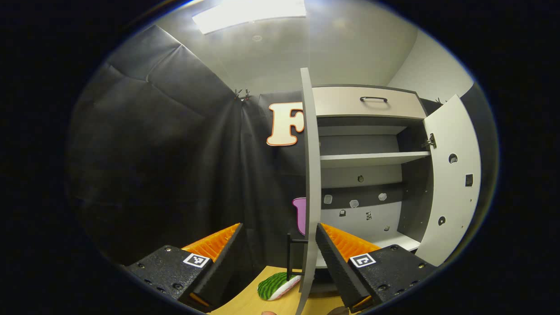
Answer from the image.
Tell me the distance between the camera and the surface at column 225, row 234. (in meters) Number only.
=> 0.117
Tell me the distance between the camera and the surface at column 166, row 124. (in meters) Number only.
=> 0.355
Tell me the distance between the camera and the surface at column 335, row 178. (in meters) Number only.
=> 0.684
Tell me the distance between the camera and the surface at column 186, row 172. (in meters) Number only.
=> 0.438
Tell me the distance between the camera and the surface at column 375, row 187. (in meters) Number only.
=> 0.613
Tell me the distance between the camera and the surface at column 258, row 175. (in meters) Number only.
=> 0.849
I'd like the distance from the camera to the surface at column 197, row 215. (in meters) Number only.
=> 0.449
